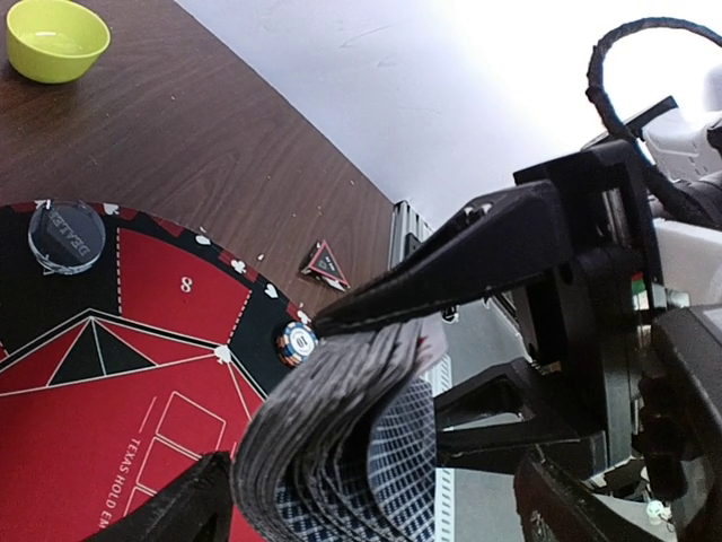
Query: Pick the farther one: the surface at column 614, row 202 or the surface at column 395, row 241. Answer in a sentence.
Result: The surface at column 395, row 241 is further away.
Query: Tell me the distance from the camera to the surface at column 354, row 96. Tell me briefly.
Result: Approximately 64.2 centimetres.
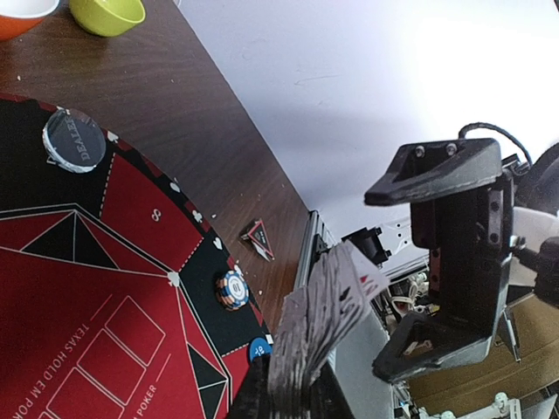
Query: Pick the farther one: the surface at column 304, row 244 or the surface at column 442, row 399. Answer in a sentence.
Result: The surface at column 442, row 399 is further away.
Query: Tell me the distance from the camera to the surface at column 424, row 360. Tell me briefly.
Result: Approximately 13.9 centimetres.
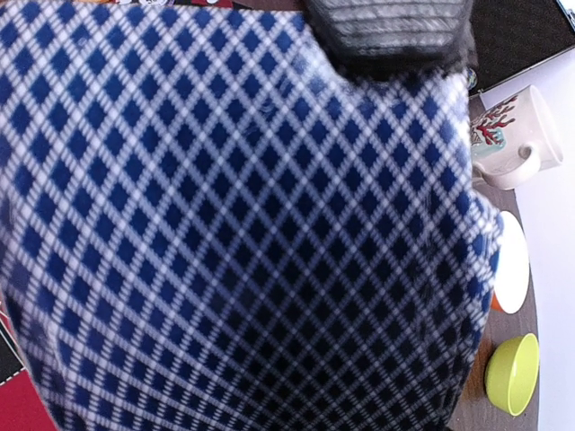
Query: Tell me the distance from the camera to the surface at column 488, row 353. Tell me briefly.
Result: Approximately 32.1 centimetres.
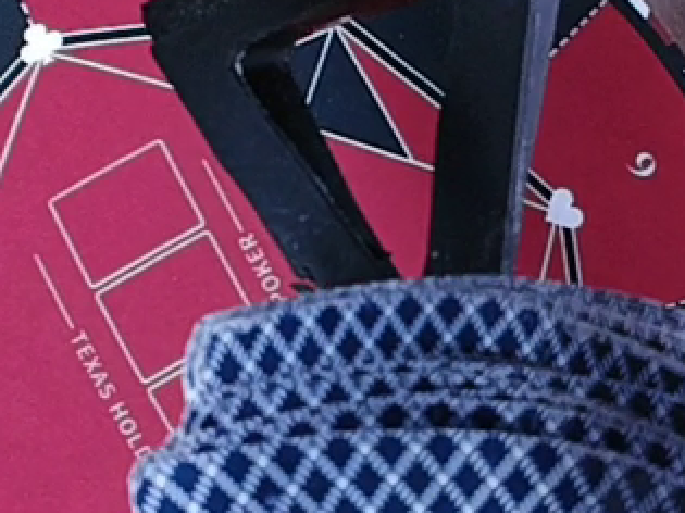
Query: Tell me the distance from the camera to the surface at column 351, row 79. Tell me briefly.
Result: Approximately 27.0 centimetres.
